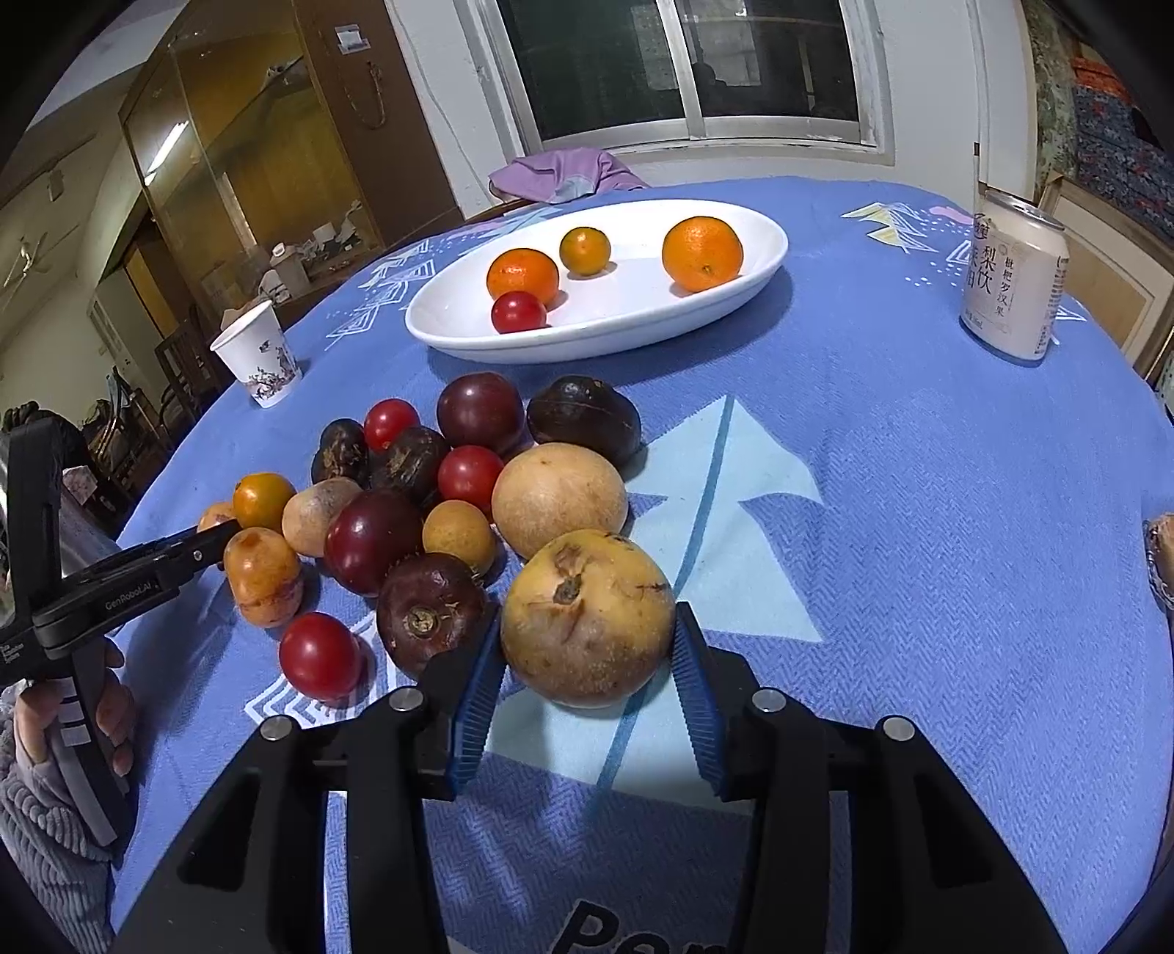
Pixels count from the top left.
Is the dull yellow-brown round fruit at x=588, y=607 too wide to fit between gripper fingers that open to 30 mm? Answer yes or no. yes
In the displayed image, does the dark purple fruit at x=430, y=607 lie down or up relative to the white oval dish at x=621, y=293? down
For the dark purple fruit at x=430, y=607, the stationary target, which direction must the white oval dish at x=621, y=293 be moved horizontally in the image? left
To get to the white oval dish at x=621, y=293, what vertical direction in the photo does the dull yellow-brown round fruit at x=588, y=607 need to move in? up
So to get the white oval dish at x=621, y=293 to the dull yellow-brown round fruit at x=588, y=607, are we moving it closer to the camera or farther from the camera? closer
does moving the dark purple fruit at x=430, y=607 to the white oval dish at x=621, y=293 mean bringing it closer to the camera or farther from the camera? farther
